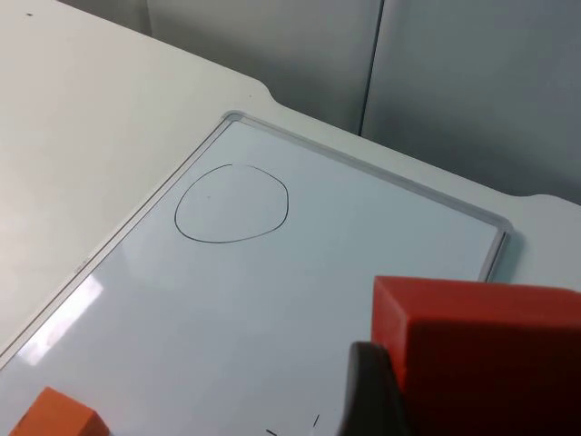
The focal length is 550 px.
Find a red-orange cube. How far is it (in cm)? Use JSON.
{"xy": [491, 350], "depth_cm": 9.5}
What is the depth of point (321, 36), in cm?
74.7
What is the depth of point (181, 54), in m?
0.839
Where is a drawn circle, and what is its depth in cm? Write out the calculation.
Location: (231, 203)
Edge pixels: (178, 203), (289, 203)
Apparent size = 289 - 178 = 111 px
Actual size ≈ 13.0 cm
Distance from the camera = focal length * actual size / apparent size = 550 * 13.0 / 111 = 64.4 cm
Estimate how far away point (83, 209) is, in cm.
64.7
